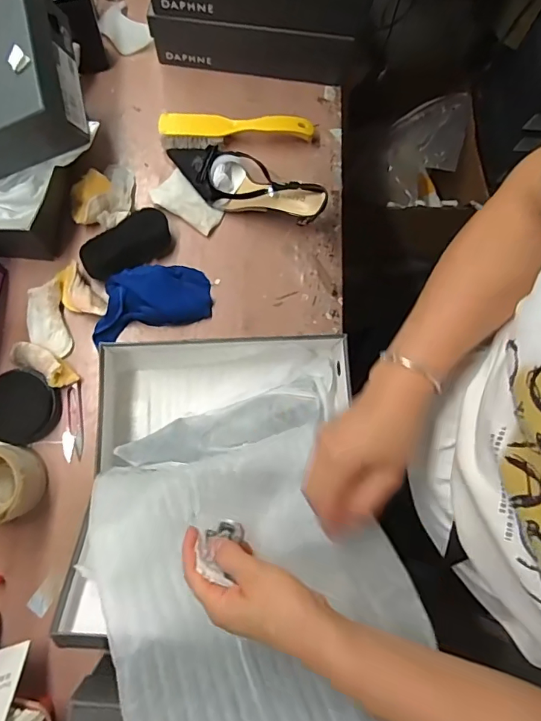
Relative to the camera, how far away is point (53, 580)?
1.932 feet

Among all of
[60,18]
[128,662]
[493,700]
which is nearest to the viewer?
[493,700]

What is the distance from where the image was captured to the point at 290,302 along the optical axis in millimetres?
658

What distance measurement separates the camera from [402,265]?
1270 mm

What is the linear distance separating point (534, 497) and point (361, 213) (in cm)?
82.0

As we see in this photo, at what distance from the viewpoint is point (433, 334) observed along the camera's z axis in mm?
400

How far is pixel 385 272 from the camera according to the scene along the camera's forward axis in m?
1.30

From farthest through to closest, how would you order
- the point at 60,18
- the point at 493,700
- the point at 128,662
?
1. the point at 60,18
2. the point at 128,662
3. the point at 493,700

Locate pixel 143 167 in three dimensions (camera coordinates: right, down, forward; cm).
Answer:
(-19.7, -30.0, 67.5)

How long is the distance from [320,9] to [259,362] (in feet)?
1.55

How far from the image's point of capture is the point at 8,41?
460 mm

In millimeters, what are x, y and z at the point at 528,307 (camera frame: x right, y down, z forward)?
(158, -37, 312)

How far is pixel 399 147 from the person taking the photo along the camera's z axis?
109.6 cm

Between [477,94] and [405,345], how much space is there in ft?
3.18

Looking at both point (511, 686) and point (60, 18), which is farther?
point (60, 18)

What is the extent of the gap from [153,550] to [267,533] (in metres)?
0.11

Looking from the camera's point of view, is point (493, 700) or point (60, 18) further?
point (60, 18)

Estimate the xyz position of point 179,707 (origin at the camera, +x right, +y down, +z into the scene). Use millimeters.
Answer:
(-76, 268, 396)

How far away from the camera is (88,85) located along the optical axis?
0.69 metres

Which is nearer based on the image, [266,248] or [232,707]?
[232,707]

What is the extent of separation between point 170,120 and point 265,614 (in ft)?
2.05

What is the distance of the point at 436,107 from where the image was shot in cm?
106.1

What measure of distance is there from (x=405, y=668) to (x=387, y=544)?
103 mm
